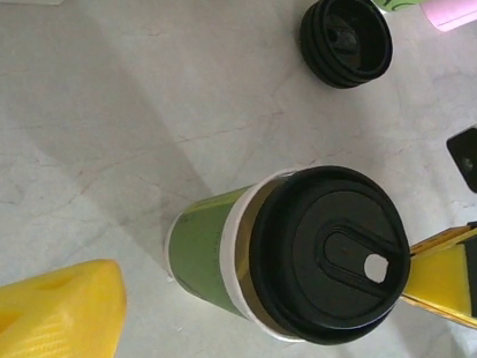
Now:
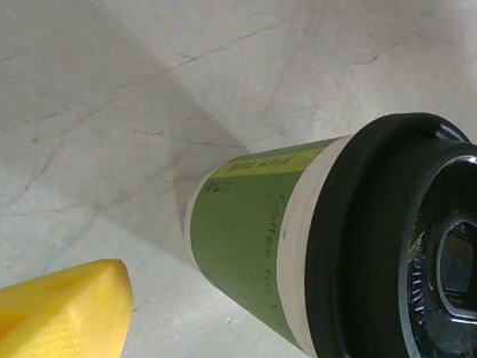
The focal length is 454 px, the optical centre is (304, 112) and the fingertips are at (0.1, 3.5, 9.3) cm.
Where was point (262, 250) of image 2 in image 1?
[211, 249]
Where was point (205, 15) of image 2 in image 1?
[199, 114]
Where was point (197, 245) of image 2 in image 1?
[171, 260]
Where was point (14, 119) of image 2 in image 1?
[72, 157]
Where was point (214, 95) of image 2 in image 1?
[197, 166]
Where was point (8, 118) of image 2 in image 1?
[69, 155]
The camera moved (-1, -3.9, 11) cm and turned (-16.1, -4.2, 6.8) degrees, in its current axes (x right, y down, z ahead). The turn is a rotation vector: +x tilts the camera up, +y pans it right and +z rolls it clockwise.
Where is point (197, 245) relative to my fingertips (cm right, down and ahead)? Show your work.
Same point in image 1: (171, 260)
Lens distortion: small
Corrected for the turn = (171, 260) rotated by (16.1, 4.2, -6.8) degrees = (222, 138)
Parallax in y = 138 - 245 = -107 px
Pixels from centre = 138 - 112 = 26 px
Depth = (focal length * move down - pixels from centre * move ahead) / parallax = (454 * (-3.9) - 26 * 11) / (-107) = (-1770.6 - 286) / (-107) = -2056.6 / (-107) = 19.2 cm
Right of the camera = (x - centre x) * depth / focal length = (197 - 304) * 19.2 / 454 = -4.5 cm
Down from the camera = (y - centre y) * depth / focal length = (245 - 112) * 19.2 / 454 = 5.6 cm
From the fingertips = (right, down, depth) - fingertips = (-4.5, 5.6, 19.2) - (0.1, 3.5, 9.3) = (-4.6, 2.1, 9.9) cm
If I closed now, would that point be between the fingertips? no
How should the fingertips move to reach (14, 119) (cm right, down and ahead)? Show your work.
Same point in image 1: (72, 157)
Lens distortion: small
Corrected for the turn = (72, 157) rotated by (16.1, 4.2, -6.8) degrees = (111, 54)
Parallax in x = 111 - 14 = 97 px
Pixels from centre = 111 - 304 = -193 px
Depth = (focal length * move right - pixels from centre * move ahead) / parallax = (454 * (-1) - (-193) * 11) / 97 = (-454 - (-2123)) / 97 = 1669 / 97 = 17.2 cm
Right of the camera = (x - centre x) * depth / focal length = (14 - 304) * 17.2 / 454 = -11.0 cm
Down from the camera = (y - centre y) * depth / focal length = (119 - 112) * 17.2 / 454 = 0.3 cm
From the fingertips = (right, down, depth) - fingertips = (-11.0, 0.3, 17.2) - (0.1, 3.5, 9.3) = (-11.1, -3.2, 7.9) cm
If I closed now, would that point be between the fingertips? no
